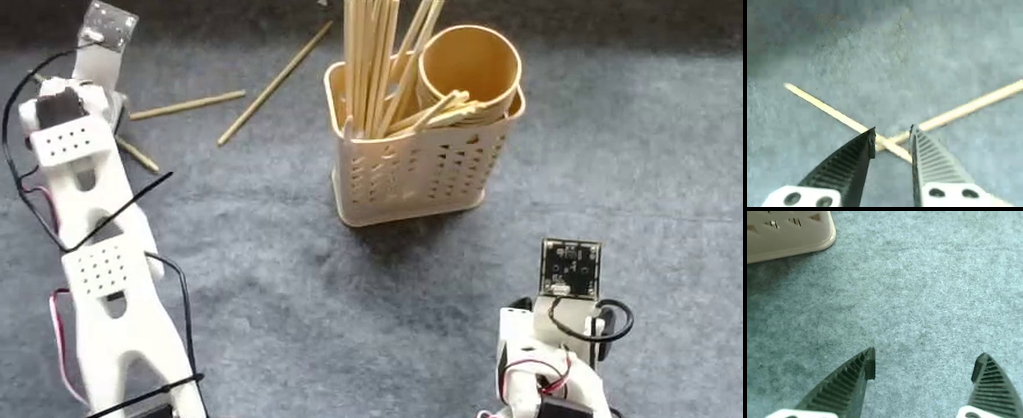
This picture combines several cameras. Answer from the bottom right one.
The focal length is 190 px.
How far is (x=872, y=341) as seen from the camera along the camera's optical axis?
0.164 m

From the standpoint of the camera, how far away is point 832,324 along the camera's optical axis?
16.4 cm

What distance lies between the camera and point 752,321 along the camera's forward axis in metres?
0.153

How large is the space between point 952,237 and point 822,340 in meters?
0.161

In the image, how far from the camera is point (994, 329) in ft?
0.581

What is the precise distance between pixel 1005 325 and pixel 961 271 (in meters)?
0.065

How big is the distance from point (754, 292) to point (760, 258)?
3.0cm

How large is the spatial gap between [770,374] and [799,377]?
2.1 cm

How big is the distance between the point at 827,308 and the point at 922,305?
8.4cm

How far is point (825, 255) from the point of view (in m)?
0.182

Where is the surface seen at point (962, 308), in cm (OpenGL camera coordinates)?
(6.6, 0.5, -17.9)

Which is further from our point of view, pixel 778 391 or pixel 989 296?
pixel 989 296

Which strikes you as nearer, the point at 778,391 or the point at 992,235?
the point at 778,391

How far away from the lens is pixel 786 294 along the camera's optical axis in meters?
0.165

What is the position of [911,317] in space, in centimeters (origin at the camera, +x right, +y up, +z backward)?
(1.8, -0.2, -17.1)

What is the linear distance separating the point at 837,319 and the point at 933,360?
8.9 centimetres

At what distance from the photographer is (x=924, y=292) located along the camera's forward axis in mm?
179

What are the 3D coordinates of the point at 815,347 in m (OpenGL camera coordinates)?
(-0.061, -0.026, -0.157)

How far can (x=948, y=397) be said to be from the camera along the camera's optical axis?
0.517 feet

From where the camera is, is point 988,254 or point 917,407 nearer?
point 917,407

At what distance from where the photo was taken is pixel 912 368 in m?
0.161
